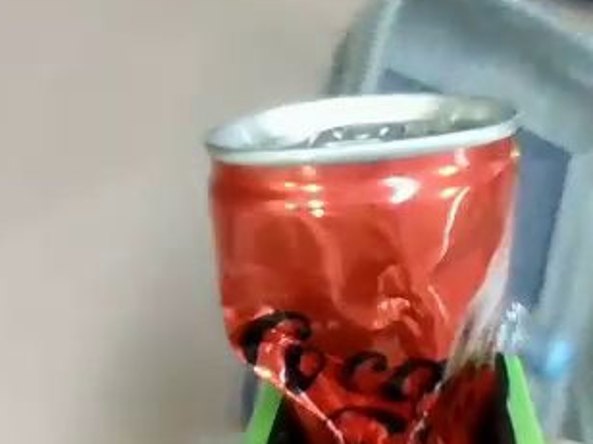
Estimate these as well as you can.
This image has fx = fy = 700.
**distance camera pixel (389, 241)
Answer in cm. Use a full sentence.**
Pixel (389, 241) is at a depth of 10cm.

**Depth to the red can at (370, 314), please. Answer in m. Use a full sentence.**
The camera is separated from the red can at (370, 314) by 0.11m.

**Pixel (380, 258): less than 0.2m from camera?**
yes

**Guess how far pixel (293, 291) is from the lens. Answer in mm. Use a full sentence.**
Looking through the camera, pixel (293, 291) is about 111mm away.

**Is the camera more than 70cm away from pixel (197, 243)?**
no

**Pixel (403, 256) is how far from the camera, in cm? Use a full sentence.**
Relative to the camera, pixel (403, 256) sits at a depth of 10cm.

